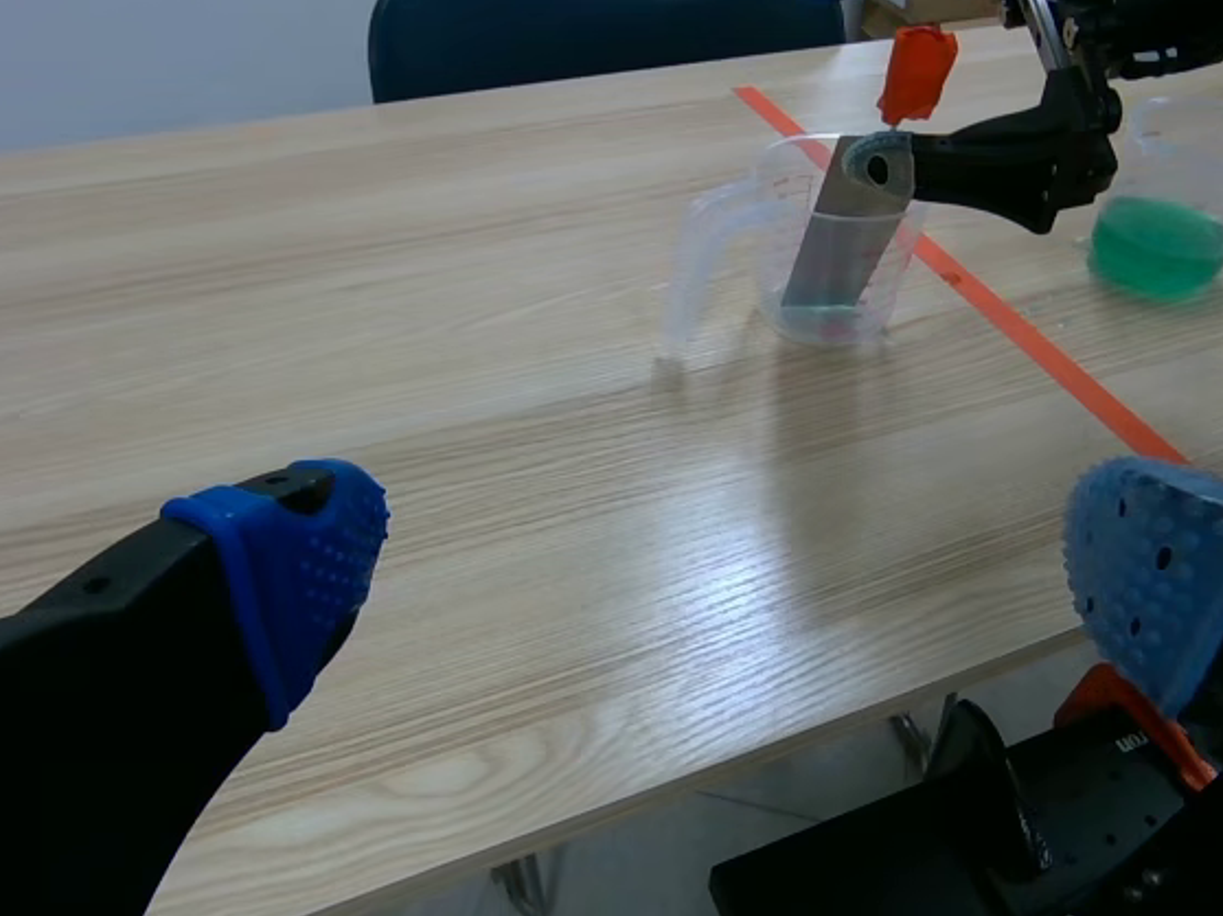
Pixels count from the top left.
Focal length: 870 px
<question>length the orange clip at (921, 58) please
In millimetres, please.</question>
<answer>About 36 millimetres</answer>
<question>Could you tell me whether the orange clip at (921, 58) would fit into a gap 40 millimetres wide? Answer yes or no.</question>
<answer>Yes</answer>
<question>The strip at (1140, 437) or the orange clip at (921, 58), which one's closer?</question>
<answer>The orange clip</answer>
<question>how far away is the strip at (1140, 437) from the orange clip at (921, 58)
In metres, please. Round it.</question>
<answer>About 0.23 metres</answer>
